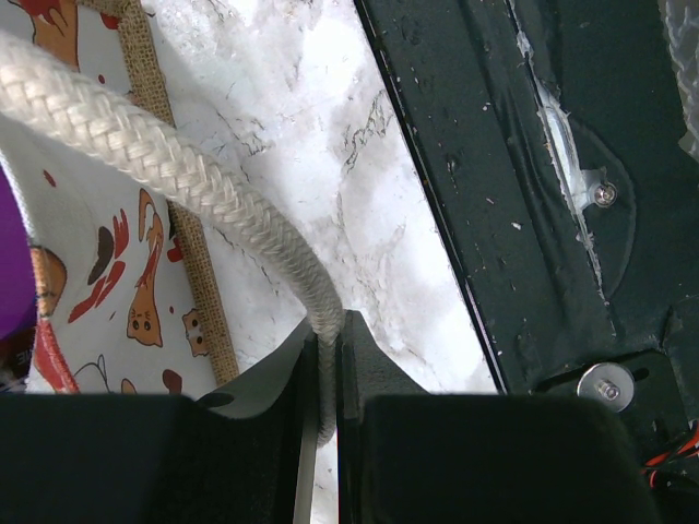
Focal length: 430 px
### How far away from the viewer does the spot at pixel (577, 360) sit?
A) 227mm
B) 156mm
C) 74mm
D) 108mm
A) 227mm

### In this picture, how far from the camera is the spot at pixel (642, 147)?
A) 205mm
B) 487mm
C) 316mm
D) 133mm
A) 205mm

### Tell me how far into the scene the spot at pixel (532, 348) sits, measured from the camera.
A) 138mm
B) 227mm
C) 84mm
B) 227mm

### Is the spot at pixel (632, 217) at less than 440mm from the camera?
A) No
B) Yes
B) Yes

### What's the distance from my viewpoint to the spot at pixel (234, 276)?
A) 483mm
B) 222mm
B) 222mm

### Estimate depth: the spot at pixel (271, 253).
A) 88mm
B) 176mm
A) 88mm

### What's the depth to the spot at pixel (577, 197)?
A) 210mm
B) 608mm
C) 300mm
D) 427mm
A) 210mm

